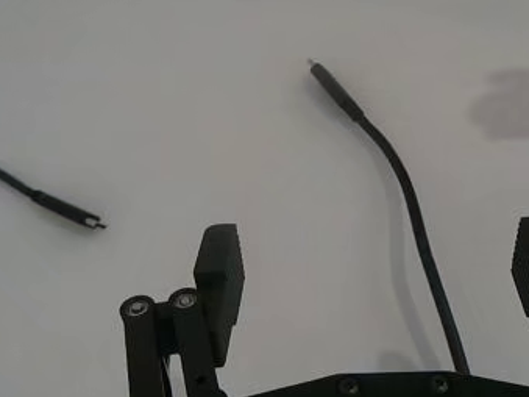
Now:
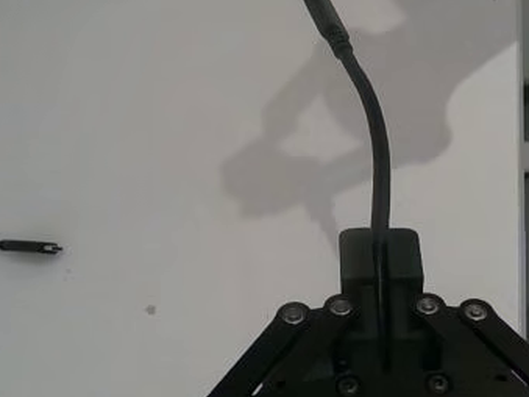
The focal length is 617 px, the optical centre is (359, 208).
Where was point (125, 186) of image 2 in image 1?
[350, 251]
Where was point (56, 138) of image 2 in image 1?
[262, 145]
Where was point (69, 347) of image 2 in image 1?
out of view
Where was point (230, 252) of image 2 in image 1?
out of view
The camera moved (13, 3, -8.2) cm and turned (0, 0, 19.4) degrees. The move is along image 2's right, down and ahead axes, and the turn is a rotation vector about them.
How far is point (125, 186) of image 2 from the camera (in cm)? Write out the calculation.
Match in image 1: (350, 251)
Lens distortion: small
With the camera's turn undone = (350, 251) rotated by (0, 0, -19.4) degrees = (365, 252)
Parallax in x = 365 - 125 = 240 px
Pixels from centre = 365 - 359 = 6 px
Depth = (focal length · move right - pixels from centre · move ahead) / parallax = (617 · 13 - 6 · (-8.2)) / 240 = (8021 - (-49.2)) / 240 = 8070.2 / 240 = 33.6 cm
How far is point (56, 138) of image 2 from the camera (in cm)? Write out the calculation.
Match in image 1: (262, 145)
Lens distortion: small
With the camera's turn undone = (262, 145) rotated by (0, 0, -19.4) degrees = (247, 181)
Parallax in x = 247 - 56 = 191 px
Pixels from centre = 247 - 359 = -112 px
Depth = (focal length · move right - pixels from centre · move ahead) / parallax = (617 · 13 - (-112) · (-8.2)) / 191 = (8021 - 918.4) / 191 = 7102.6 / 191 = 37.2 cm
